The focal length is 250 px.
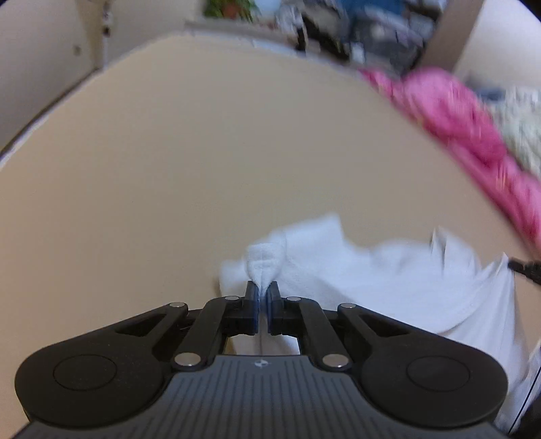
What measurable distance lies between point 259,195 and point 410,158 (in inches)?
19.70

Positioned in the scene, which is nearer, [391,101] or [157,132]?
[157,132]

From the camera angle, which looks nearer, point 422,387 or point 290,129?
point 422,387

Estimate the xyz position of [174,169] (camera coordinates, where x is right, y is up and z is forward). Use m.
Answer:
(-0.118, 0.073, 0.305)

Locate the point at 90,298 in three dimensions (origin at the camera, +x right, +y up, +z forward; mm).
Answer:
(-154, -64, 175)

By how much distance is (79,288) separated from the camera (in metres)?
0.176

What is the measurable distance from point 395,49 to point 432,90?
1101 millimetres

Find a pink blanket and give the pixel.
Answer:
(473, 135)

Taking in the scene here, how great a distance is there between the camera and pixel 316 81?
807 mm

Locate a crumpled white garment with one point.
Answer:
[372,280]

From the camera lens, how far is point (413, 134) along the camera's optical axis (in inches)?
30.43

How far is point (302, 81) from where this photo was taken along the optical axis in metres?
0.748

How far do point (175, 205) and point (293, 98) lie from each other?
0.484 meters

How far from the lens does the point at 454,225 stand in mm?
432

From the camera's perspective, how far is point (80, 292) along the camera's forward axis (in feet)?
0.571

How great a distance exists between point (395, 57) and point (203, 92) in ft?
6.836

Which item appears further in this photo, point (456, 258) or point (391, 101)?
point (391, 101)

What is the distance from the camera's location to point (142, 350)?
0.060 metres

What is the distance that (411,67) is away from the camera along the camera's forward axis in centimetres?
166.6
